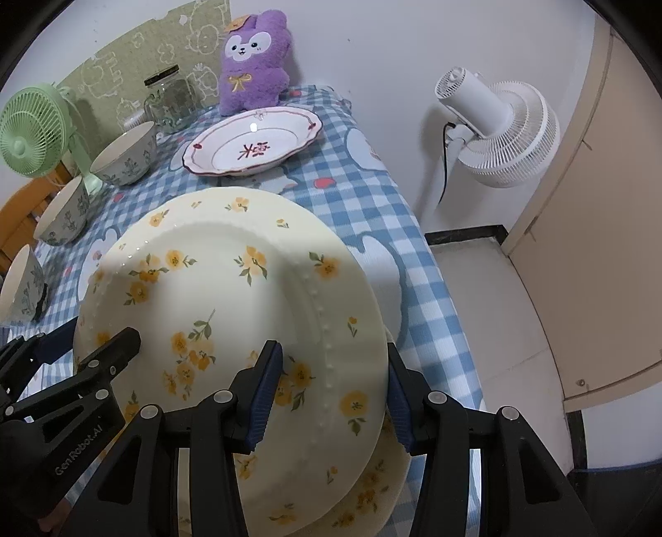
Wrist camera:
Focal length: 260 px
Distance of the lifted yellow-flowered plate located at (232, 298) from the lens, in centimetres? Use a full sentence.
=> Looking through the camera, the lifted yellow-flowered plate located at (232, 298) is about 13.8 centimetres away.
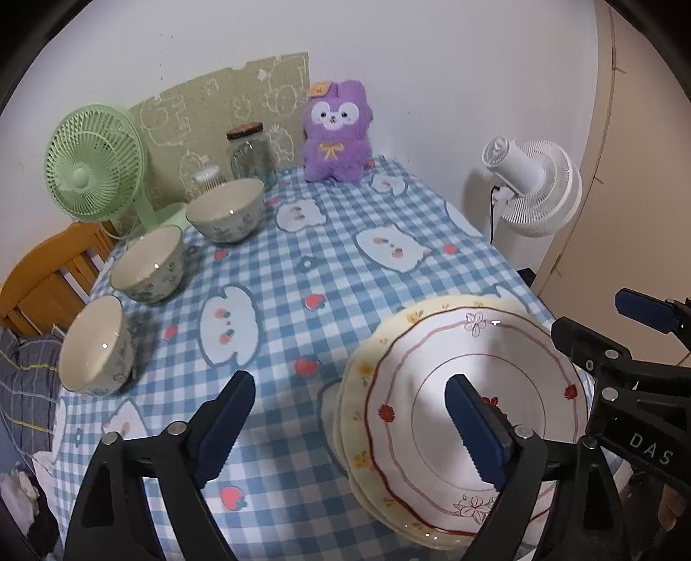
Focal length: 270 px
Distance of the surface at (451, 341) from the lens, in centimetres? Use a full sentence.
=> Looking through the camera, the surface at (451, 341) is about 20.1 centimetres away.
